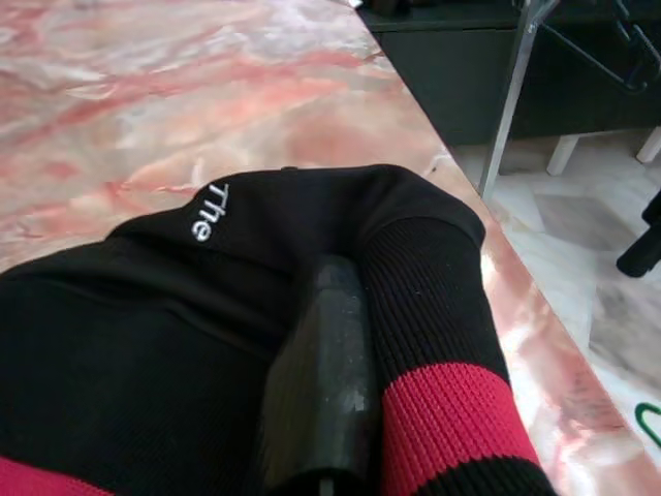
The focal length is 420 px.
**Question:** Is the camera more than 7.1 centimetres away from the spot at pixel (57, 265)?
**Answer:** Yes.

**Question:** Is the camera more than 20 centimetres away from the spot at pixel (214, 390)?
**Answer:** No.

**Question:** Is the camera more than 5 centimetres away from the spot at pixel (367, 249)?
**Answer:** Yes.

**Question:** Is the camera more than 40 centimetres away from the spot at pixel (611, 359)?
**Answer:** Yes.

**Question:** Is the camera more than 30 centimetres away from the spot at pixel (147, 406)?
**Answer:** No.

